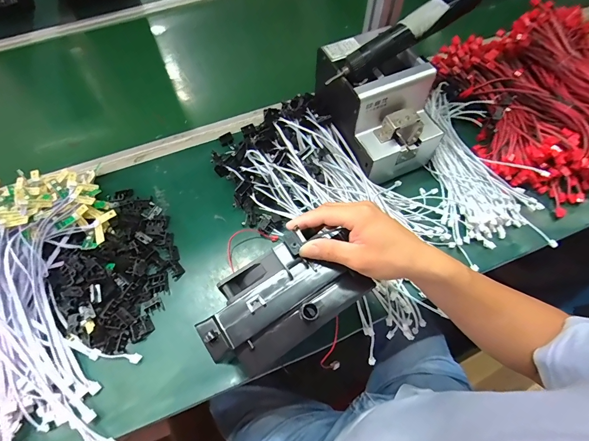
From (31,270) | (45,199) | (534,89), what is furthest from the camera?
(534,89)

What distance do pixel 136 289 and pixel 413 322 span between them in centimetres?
38.2

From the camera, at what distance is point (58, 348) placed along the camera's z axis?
1.321 feet

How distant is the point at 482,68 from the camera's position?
22.22 inches

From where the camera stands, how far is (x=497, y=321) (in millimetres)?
339

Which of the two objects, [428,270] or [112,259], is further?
[112,259]

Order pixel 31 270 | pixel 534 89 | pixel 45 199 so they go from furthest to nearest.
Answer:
1. pixel 534 89
2. pixel 45 199
3. pixel 31 270

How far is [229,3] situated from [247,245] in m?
1.17

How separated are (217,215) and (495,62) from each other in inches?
21.63

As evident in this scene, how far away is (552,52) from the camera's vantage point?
536 mm

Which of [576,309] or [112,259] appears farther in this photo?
[576,309]

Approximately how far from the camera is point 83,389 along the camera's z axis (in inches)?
15.28

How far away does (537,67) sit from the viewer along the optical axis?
0.55 metres

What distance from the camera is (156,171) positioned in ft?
1.79

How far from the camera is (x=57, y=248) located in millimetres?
465

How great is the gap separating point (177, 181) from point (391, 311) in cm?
39.3

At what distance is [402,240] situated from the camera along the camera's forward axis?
11.67 inches

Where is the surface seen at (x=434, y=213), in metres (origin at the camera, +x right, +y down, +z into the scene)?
(0.213, -0.010, 0.491)

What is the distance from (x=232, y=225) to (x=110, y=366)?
0.25 m

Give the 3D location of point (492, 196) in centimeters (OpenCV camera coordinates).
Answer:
(30.0, -3.6, 48.8)

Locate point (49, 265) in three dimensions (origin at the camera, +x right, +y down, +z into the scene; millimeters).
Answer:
(-348, 64, 453)

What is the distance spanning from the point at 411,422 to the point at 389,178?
34.6 centimetres

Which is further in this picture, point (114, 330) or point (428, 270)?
point (114, 330)
